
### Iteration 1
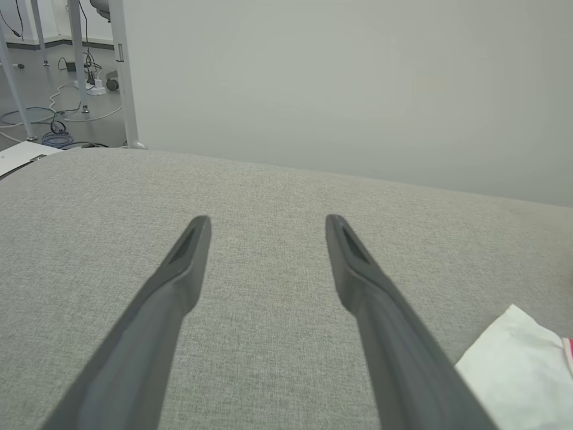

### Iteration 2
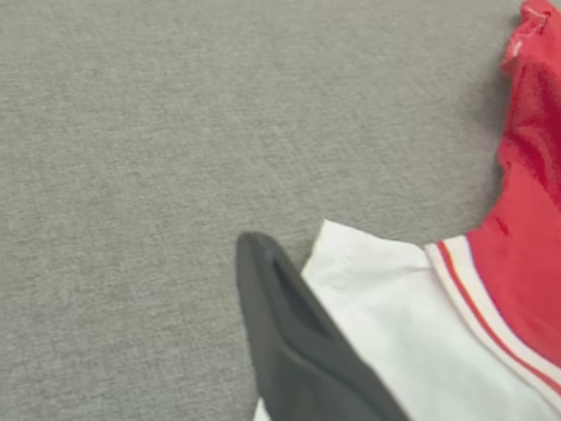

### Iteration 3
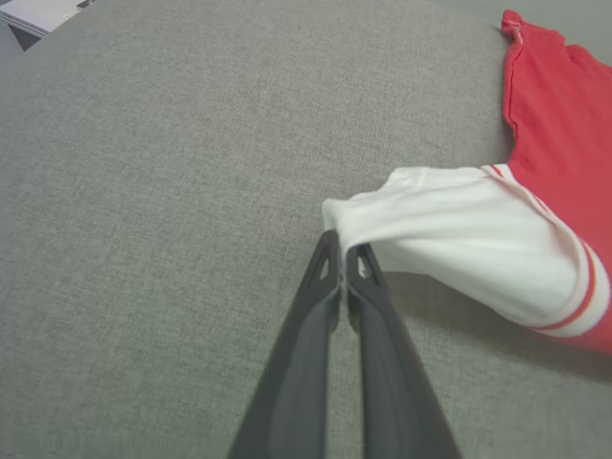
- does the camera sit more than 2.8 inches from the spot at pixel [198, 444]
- yes
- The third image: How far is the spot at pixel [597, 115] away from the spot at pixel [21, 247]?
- 16.4 inches
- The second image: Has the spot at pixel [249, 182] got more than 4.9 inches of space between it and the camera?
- yes
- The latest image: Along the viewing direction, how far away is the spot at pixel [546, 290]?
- 4.7 inches
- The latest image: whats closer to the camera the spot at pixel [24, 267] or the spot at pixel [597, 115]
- the spot at pixel [24, 267]
